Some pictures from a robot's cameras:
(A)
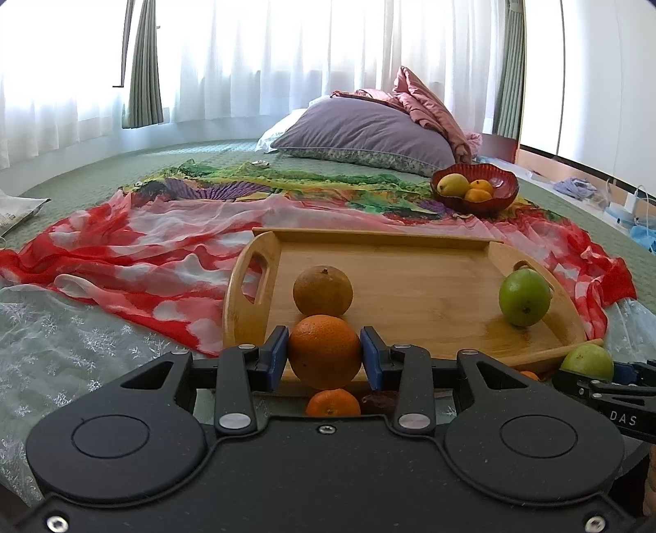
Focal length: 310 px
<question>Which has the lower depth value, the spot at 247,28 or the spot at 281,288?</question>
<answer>The spot at 281,288.</answer>
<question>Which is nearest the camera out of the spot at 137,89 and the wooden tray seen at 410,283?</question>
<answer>The wooden tray seen at 410,283.</answer>
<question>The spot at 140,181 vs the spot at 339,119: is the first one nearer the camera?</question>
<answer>Yep.</answer>
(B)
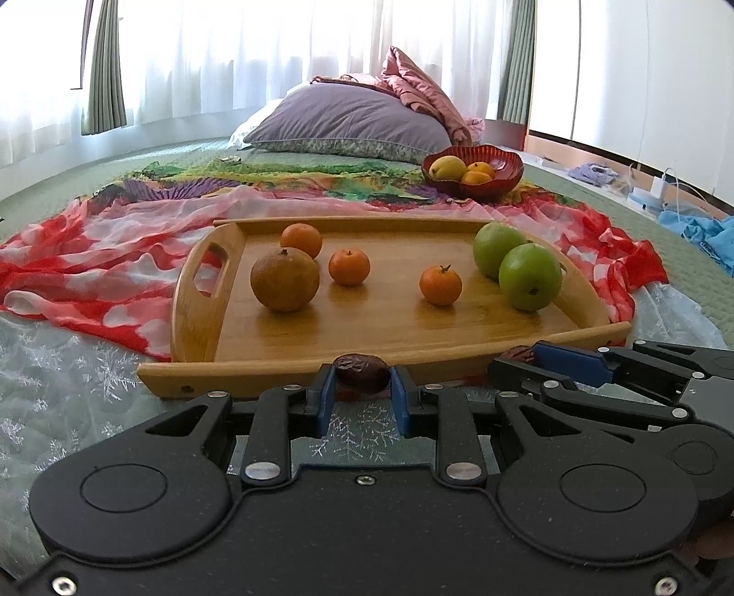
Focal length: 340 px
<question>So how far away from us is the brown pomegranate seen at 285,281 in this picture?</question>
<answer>Approx. 9.4 in.</answer>
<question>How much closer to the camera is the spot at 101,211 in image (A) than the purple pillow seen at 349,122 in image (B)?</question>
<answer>18.7 in.</answer>
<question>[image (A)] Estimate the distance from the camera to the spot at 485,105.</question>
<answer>Approx. 61.9 in.</answer>
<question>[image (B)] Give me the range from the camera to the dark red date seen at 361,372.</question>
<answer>Approx. 5.7 in.</answer>
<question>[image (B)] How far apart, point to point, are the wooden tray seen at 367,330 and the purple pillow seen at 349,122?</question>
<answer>Approx. 35.6 in.</answer>
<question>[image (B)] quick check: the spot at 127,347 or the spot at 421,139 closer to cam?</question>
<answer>The spot at 127,347.</answer>
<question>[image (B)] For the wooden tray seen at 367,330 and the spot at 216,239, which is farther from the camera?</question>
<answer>The spot at 216,239.</answer>
